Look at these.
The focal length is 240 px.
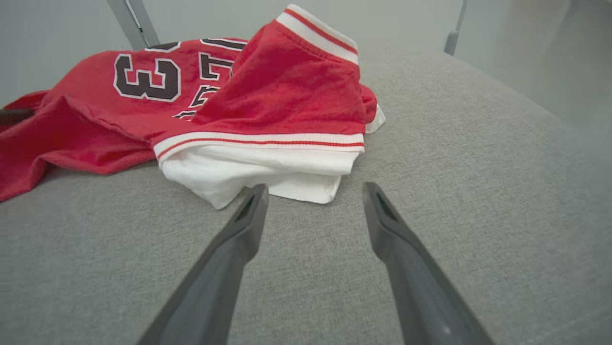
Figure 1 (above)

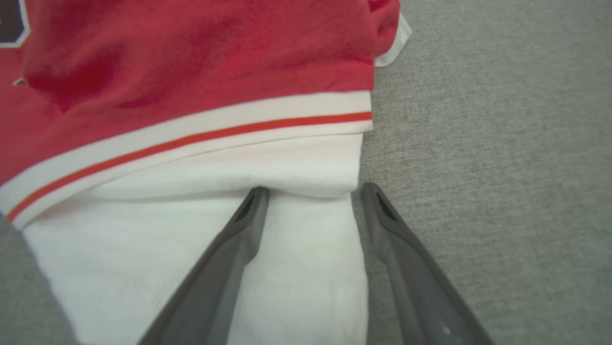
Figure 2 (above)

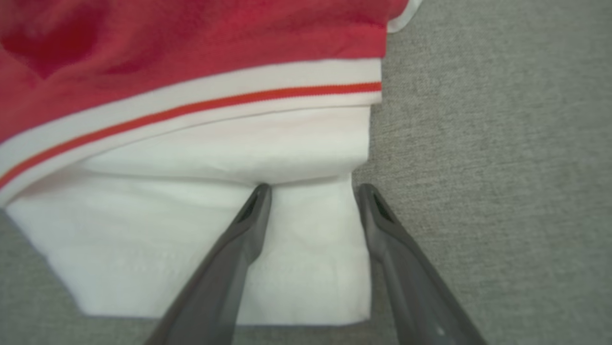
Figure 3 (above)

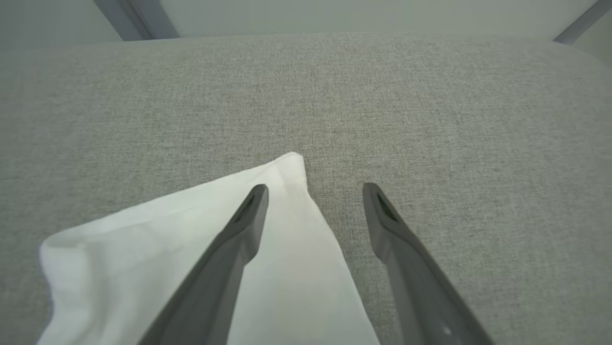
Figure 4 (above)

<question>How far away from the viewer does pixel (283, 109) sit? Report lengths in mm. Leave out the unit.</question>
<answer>147</answer>
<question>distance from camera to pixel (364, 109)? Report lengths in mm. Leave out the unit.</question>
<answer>150</answer>
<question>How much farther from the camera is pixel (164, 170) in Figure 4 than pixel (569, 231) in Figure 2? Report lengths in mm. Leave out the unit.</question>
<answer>42</answer>
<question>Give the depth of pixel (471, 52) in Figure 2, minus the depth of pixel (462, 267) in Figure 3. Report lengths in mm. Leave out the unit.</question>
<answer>41</answer>
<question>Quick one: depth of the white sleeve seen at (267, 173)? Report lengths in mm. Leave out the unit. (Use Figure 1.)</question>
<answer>175</answer>
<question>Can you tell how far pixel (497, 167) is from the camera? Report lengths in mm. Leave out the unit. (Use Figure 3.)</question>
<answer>87</answer>
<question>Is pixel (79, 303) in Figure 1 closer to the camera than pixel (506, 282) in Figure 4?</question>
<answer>no</answer>
